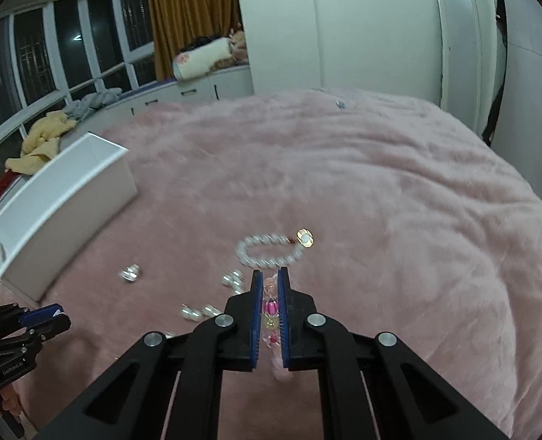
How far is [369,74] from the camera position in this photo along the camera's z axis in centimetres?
103.5

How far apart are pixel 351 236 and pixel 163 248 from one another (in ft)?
0.759

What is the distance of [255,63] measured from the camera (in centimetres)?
103.3

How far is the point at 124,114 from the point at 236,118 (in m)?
1.700

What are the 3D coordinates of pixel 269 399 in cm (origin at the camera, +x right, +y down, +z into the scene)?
(-0.1, 15.0, 14.7)

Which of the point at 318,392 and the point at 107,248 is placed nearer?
the point at 318,392

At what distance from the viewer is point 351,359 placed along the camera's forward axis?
0.053m

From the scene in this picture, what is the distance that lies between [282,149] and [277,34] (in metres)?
0.972

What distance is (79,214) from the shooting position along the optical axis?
0.254 metres

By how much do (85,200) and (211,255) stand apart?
8.50 inches

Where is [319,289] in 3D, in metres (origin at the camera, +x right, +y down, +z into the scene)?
(0.048, 0.068, 0.214)

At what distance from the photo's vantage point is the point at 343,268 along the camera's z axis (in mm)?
225

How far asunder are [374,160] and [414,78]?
122.4cm

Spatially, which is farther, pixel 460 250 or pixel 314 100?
pixel 314 100

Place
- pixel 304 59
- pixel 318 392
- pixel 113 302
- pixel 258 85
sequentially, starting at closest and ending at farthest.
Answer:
pixel 318 392 < pixel 113 302 < pixel 304 59 < pixel 258 85

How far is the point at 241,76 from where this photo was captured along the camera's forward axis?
4.431 feet

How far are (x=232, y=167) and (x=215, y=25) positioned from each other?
197.4 centimetres

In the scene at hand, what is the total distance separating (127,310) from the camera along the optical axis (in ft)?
0.695

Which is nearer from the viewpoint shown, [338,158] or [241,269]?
[241,269]

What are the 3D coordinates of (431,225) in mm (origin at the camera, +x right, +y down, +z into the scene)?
(200, 7, 235)

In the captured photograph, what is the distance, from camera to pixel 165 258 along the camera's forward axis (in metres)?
0.259

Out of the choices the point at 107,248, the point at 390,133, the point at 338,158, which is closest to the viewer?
the point at 107,248

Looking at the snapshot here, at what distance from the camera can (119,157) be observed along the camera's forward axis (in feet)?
0.918
